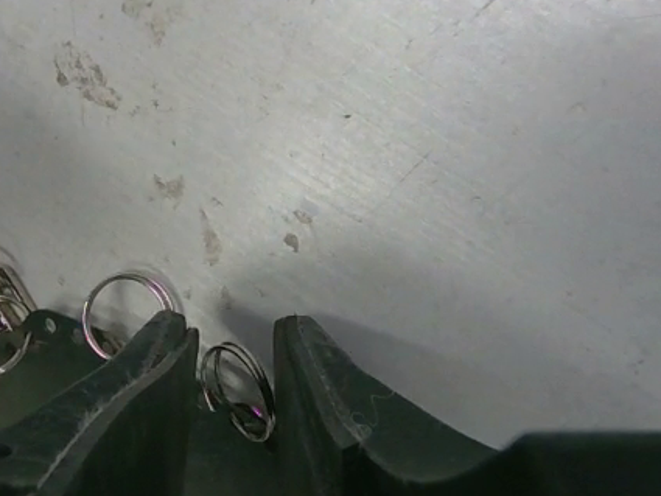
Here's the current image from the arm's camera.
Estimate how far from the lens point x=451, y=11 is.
128 mm.
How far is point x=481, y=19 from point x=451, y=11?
6 mm.
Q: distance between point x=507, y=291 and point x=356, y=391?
52 mm.
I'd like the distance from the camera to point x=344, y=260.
147 mm.
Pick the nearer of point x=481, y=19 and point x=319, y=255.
Point x=481, y=19.
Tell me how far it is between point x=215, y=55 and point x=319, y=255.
49 mm.
